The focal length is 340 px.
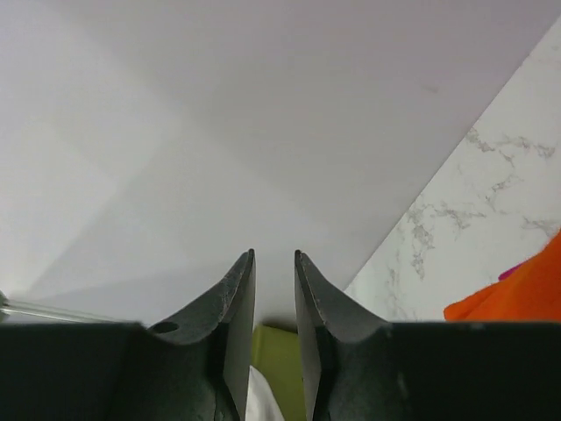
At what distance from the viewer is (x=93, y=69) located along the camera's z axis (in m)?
0.424

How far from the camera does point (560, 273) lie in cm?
16.1

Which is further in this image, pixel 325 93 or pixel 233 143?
pixel 233 143

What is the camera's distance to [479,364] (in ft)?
0.102

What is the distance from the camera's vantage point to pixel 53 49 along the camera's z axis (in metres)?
0.406

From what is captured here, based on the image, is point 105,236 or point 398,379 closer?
point 398,379

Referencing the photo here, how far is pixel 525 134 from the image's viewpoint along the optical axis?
36.6 cm

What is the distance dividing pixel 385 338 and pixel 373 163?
20.26 inches

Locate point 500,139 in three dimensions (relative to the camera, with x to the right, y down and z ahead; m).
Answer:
(0.263, -0.085, 0.403)

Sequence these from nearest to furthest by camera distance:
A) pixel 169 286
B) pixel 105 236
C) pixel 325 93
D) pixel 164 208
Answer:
pixel 325 93 → pixel 164 208 → pixel 105 236 → pixel 169 286

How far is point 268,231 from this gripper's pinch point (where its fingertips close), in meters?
0.518

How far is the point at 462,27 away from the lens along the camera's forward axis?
37.0 centimetres

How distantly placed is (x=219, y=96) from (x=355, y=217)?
31.8cm

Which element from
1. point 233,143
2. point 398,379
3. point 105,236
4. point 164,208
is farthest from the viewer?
point 105,236

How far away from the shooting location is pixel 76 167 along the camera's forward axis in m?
0.553

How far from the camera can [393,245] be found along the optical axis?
61.9 cm

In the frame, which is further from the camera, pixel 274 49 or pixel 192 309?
pixel 274 49

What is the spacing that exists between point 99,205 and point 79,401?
0.675 meters

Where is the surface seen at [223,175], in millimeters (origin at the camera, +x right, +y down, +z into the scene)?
(-91, -58, 560)

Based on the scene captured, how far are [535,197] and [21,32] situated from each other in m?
0.587

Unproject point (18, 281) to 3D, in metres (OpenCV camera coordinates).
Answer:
(-0.669, 0.181, 0.872)

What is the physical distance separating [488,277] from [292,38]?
1.137ft

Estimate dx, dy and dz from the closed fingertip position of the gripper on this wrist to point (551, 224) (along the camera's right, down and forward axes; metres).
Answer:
(0.254, -0.008, 0.164)

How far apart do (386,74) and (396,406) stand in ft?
1.455

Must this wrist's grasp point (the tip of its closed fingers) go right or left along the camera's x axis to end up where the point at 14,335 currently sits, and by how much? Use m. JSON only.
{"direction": "left", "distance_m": 0.024}

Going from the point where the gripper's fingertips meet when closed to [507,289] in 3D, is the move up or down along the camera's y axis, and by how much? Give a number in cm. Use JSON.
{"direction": "down", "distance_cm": 2.3}

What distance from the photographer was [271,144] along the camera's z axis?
0.507 metres
